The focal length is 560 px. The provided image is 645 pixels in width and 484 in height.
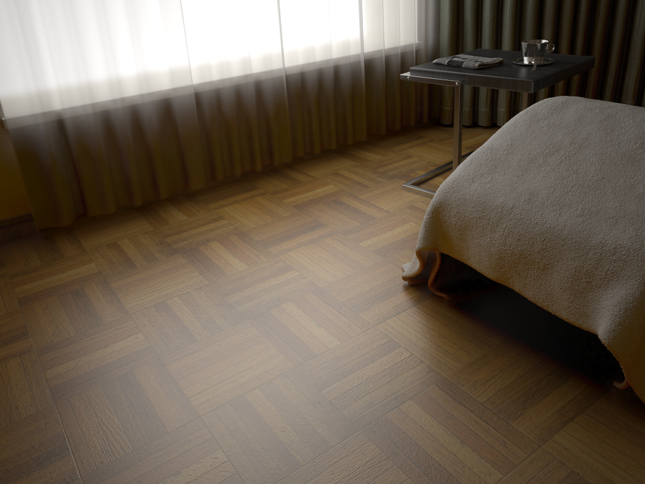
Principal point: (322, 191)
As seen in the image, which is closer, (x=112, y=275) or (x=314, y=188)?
(x=112, y=275)

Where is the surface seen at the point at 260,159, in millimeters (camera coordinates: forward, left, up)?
(2597, 290, 150)

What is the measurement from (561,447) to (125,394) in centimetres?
98

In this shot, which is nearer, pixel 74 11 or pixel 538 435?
pixel 538 435

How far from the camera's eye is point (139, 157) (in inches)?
90.9

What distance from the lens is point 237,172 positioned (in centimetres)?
256

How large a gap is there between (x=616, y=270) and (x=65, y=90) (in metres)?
1.88

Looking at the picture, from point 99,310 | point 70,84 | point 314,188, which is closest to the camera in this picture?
point 99,310

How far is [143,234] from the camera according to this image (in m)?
2.16

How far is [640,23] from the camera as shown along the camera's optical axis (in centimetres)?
285

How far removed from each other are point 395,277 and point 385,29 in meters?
1.58

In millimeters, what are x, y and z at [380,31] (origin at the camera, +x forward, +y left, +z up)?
(2799, -290, 808)

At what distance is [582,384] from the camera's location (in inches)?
50.2

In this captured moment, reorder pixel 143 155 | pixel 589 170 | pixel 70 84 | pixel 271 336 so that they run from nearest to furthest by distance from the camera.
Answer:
1. pixel 589 170
2. pixel 271 336
3. pixel 70 84
4. pixel 143 155

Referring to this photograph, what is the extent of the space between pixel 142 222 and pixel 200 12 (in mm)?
886

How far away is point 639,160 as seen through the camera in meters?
1.28

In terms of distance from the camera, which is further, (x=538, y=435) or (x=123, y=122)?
(x=123, y=122)

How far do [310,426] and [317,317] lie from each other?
40cm

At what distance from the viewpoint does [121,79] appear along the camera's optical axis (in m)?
2.16

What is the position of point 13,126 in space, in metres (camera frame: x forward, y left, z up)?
(2.00, 1.11, 0.23)

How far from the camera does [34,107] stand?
1.99 m

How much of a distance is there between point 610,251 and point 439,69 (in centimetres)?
115

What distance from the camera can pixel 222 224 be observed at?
86.4 inches
